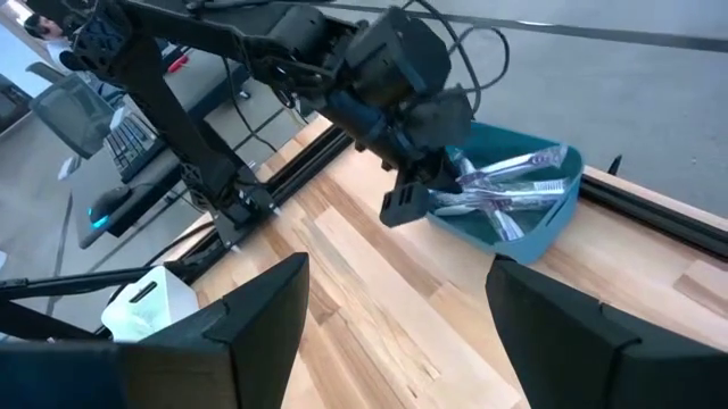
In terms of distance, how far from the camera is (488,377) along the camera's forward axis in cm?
38.0

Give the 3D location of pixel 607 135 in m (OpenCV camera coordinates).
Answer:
(0.990, -0.291, 1.488)

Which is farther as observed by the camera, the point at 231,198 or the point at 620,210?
the point at 231,198

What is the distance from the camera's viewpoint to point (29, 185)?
4.475 meters

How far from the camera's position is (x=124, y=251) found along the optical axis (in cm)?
252.8

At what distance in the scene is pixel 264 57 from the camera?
12.93 inches

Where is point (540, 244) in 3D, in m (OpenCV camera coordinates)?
(0.196, 0.042, 0.408)

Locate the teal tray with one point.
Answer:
(536, 228)

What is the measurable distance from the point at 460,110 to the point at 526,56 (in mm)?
2003

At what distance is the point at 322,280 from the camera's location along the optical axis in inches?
22.28

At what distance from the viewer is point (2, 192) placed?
467.0cm

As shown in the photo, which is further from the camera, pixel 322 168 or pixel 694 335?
pixel 322 168

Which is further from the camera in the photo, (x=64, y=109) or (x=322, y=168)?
(x=64, y=109)

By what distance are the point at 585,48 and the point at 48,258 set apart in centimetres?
411.2

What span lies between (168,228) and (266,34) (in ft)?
8.113

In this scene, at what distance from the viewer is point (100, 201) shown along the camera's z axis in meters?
0.945

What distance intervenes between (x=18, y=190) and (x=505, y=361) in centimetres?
614.3

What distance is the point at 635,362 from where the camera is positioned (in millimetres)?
55
